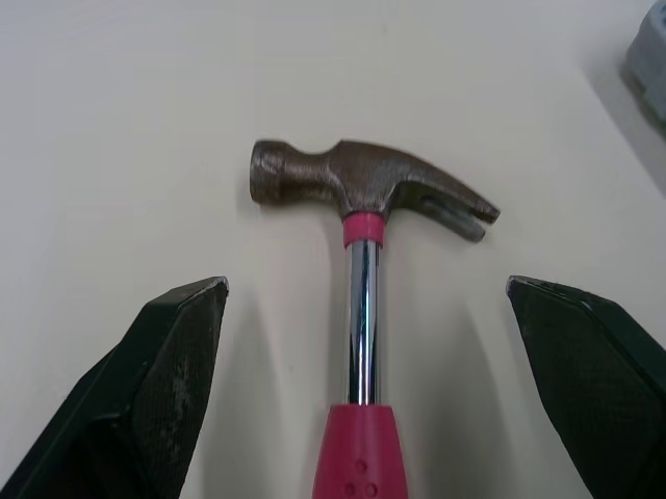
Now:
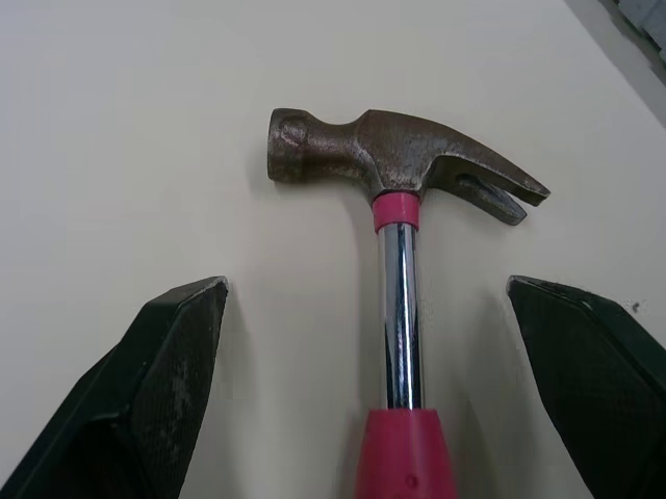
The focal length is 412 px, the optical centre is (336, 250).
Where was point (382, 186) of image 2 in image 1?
[349, 207]
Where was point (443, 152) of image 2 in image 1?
[405, 176]
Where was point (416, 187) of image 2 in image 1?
[380, 208]
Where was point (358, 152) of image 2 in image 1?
[329, 177]
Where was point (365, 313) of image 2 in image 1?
[334, 320]
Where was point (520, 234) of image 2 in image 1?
[481, 250]
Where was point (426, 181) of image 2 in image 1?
[390, 203]
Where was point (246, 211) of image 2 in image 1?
[233, 229]
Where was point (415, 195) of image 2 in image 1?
[379, 216]
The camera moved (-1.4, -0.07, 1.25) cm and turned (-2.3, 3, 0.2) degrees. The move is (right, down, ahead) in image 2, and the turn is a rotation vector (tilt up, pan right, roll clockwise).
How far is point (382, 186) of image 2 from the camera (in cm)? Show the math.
Match in image 1: (349, 207)
Lens distortion: small
Without the rotation = (349, 207) rotated by (2.3, -3, -0.2) degrees = (327, 190)
Disparity in x = 327 - 382 = -55 px
Pixels from centre = 327 - 336 = -9 px
Depth = (focal length · move right - pixels from centre · move ahead) / disparity = (412 · (-1.4) - (-9) · 1.25) / (-55) = (-576.8 - (-11.25)) / (-55) = -565.55 / (-55) = 10.3 cm
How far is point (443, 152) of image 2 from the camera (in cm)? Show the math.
Match in image 1: (405, 176)
Lens distortion: small
Without the rotation = (405, 176) rotated by (2.3, -3, -0.2) degrees = (383, 159)
Disparity in x = 383 - 443 = -60 px
Pixels from centre = 383 - 336 = 47 px
Depth = (focal length · move right - pixels from centre · move ahead) / disparity = (412 · (-1.4) - 47 · 1.25) / (-60) = (-576.8 - 58.75) / (-60) = -635.55 / (-60) = 10.6 cm
